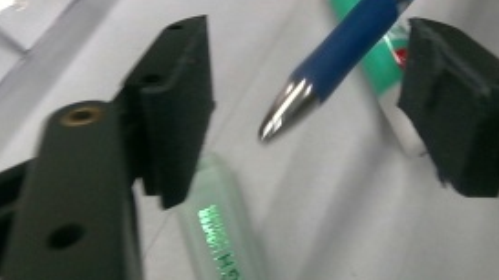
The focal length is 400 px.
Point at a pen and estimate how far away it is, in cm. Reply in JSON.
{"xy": [317, 75], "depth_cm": 10.4}
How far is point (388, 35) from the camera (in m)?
0.165
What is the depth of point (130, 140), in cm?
7.8
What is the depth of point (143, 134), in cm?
7.9
